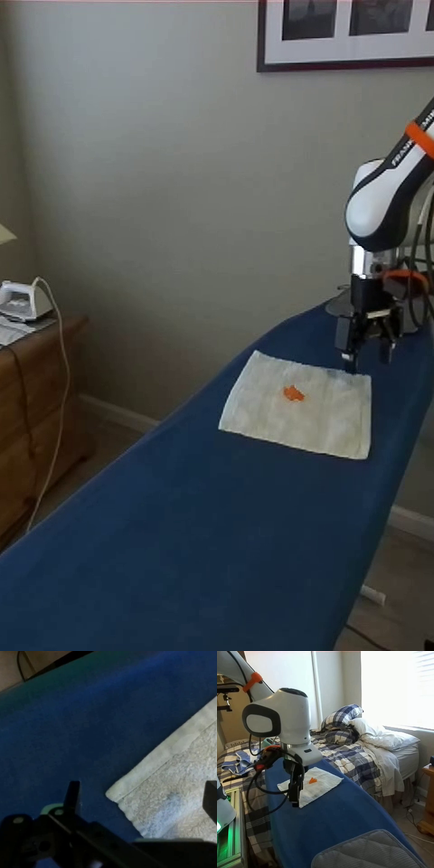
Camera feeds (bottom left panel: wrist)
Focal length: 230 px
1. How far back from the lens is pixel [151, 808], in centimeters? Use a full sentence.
In this image, the depth of pixel [151, 808] is roughly 19 centimeters.
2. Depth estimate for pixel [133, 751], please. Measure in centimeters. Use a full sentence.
The z-distance from the camera to pixel [133, 751] is 19 centimeters.
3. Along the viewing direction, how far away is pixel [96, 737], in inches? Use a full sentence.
Pixel [96, 737] lies at roughly 7 inches from the camera.
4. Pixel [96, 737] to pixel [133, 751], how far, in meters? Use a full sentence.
The distance separating pixel [96, 737] and pixel [133, 751] is roughly 0.03 meters.
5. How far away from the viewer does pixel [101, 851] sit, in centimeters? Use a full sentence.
From the viewpoint of this photo, pixel [101, 851] is 8 centimeters away.
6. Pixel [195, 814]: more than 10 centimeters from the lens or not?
Yes.
